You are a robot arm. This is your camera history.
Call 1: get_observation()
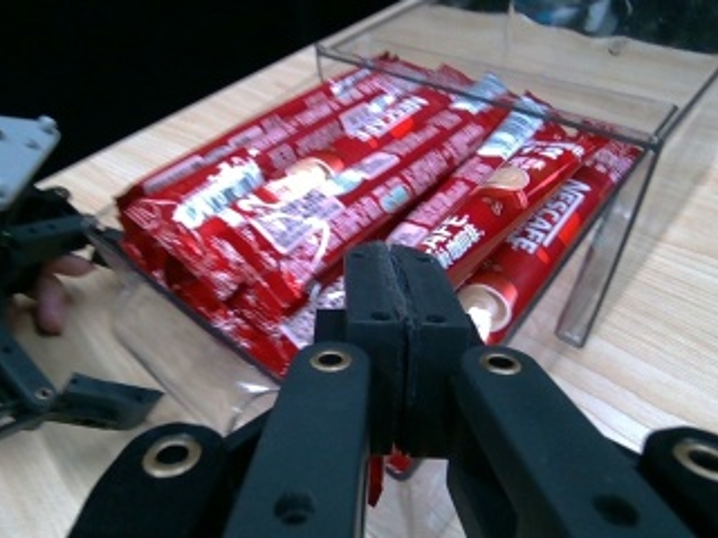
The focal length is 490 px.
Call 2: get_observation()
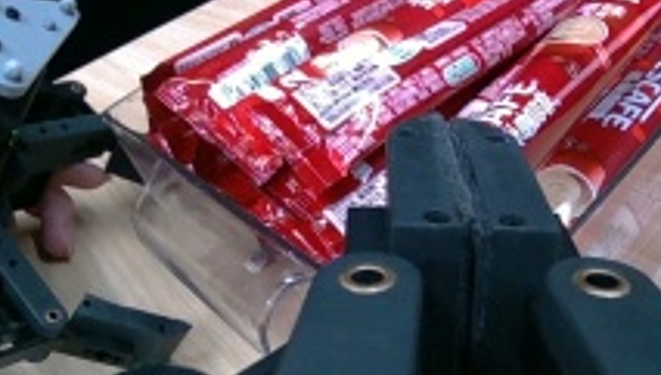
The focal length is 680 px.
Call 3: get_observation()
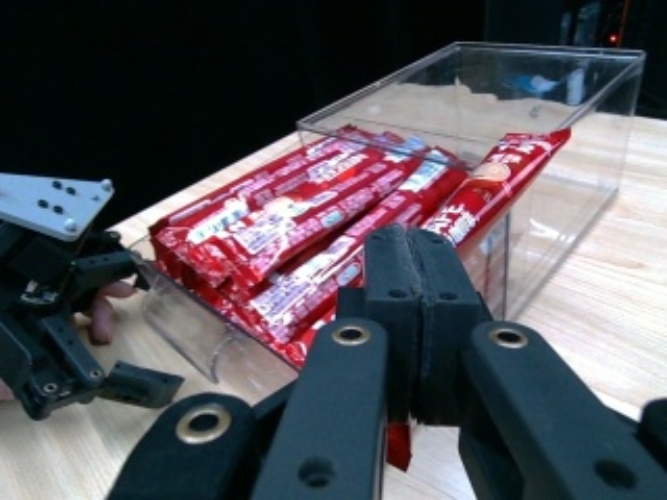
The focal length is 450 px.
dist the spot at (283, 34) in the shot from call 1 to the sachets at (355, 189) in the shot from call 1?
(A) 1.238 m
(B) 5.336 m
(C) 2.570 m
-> A
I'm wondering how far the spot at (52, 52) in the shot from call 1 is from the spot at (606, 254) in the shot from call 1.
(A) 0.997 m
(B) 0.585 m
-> A
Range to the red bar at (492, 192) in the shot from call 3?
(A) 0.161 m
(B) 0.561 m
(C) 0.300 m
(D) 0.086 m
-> A
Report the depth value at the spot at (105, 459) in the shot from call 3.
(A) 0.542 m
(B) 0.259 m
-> B
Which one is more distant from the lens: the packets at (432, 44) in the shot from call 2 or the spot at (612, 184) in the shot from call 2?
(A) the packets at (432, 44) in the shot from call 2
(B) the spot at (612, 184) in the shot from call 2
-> A
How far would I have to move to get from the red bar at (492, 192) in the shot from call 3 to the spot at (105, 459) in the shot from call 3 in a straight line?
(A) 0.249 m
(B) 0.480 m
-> A
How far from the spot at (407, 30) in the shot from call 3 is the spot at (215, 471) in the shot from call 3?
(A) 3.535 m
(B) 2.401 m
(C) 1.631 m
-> C
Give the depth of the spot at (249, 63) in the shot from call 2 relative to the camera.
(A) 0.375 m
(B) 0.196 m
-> B
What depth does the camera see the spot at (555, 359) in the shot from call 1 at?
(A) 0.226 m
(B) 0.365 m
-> A
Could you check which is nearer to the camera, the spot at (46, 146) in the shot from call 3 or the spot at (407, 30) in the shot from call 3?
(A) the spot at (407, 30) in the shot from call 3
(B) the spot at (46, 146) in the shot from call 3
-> B
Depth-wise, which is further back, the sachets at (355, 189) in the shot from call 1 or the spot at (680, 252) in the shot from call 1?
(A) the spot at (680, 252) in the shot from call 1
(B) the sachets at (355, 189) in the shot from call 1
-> A
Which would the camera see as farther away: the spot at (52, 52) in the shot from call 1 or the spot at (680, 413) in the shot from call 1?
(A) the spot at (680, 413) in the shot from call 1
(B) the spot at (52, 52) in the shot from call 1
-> B
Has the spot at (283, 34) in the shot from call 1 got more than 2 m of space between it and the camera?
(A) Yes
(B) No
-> B
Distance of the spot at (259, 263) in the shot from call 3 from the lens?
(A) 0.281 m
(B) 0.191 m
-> B
